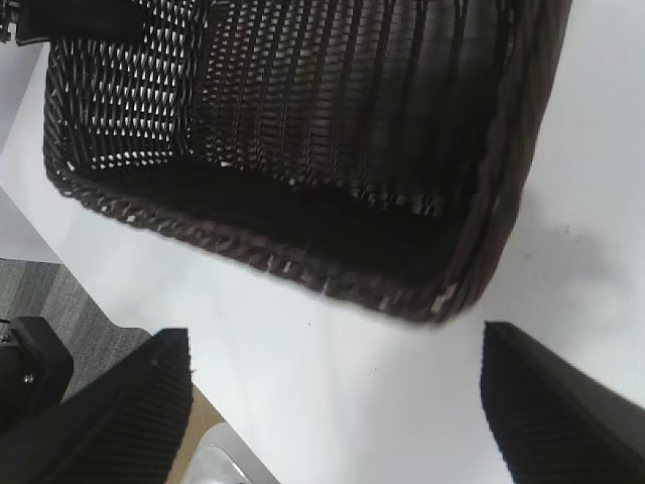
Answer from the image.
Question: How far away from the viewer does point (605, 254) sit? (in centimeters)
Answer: Approximately 26.2cm.

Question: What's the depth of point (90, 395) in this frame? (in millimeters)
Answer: Approximately 90mm.

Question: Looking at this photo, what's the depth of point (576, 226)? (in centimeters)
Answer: Approximately 27.2cm.

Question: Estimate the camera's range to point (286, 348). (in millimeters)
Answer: Approximately 366mm.

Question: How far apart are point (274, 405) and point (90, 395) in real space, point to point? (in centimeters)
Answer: Approximately 29.0cm.

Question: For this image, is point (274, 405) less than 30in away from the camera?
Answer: Yes.

